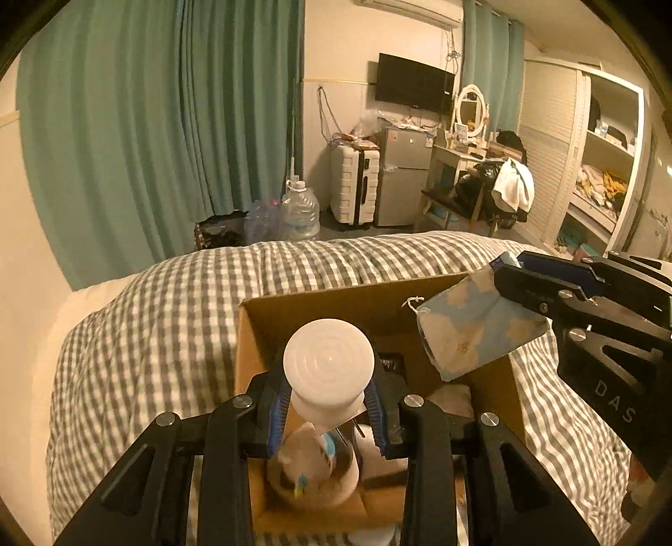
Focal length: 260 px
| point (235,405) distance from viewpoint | 7.3cm |
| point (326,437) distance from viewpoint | 19.0cm |
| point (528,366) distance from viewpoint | 22.8cm |
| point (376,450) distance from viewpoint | 19.1cm |
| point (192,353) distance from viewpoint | 22.9cm |
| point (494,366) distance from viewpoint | 18.3cm |
